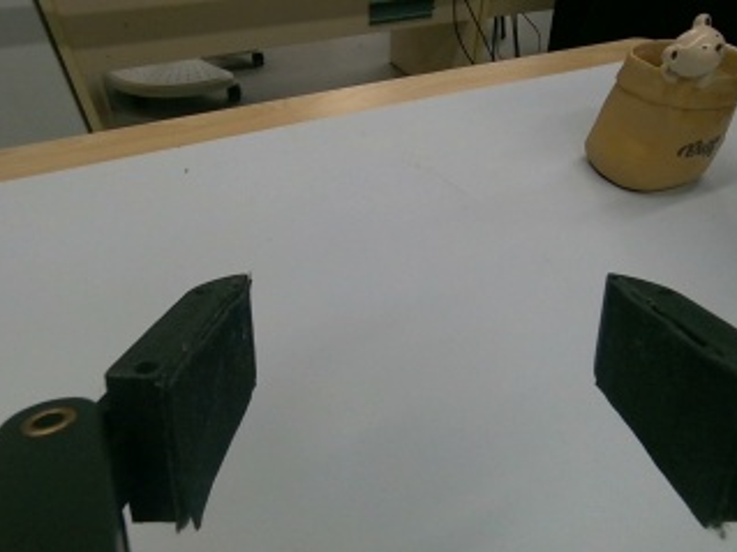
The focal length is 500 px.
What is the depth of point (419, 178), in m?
0.348
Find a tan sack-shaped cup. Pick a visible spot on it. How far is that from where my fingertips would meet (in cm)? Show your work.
Where the fingertips would meet: pixel (417, 310), depth ≈ 11.4 cm
Tan sack-shaped cup: pixel (654, 139), depth ≈ 31.2 cm
Forward = object depth - fingertip depth = 31.2 - 11.4 = 19.8 cm
Right of the fingertips ≈ 16.6 cm
Down from the fingertips ≈ -9.4 cm
Distance = √(forward² + right² + down²) = √(19.8² + 16.6² + (-9.4)²) = 27.5 cm
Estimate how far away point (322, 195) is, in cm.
33.3
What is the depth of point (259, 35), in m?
1.375
